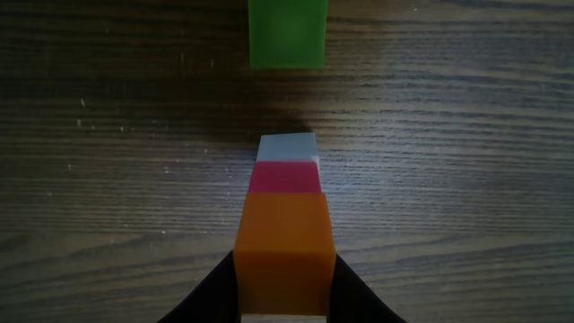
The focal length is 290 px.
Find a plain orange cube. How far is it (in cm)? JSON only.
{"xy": [286, 228], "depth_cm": 8.2}
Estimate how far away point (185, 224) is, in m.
0.166
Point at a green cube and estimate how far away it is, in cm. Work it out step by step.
Position in the image: (287, 33)
Endpoints: (248, 34), (325, 34)
Apparent size = 325 - 248 = 77 px
True size ≈ 2.6 cm
Distance = focal length × true size / apparent size = 290 × 2.6 / 77 = 9.8 cm
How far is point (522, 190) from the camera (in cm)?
15.2
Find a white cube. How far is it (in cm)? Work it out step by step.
Position in the image: (287, 146)
Endpoints: (258, 147), (317, 148)
Apparent size = √((317 - 258)² + (148 - 147)²) = 59 px
True size ≈ 2.6 cm
Distance = focal length × true size / apparent size = 290 × 2.6 / 59 = 12.8 cm
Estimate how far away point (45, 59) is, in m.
0.126
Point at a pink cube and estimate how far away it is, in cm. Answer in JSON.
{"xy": [286, 176], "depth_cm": 10.5}
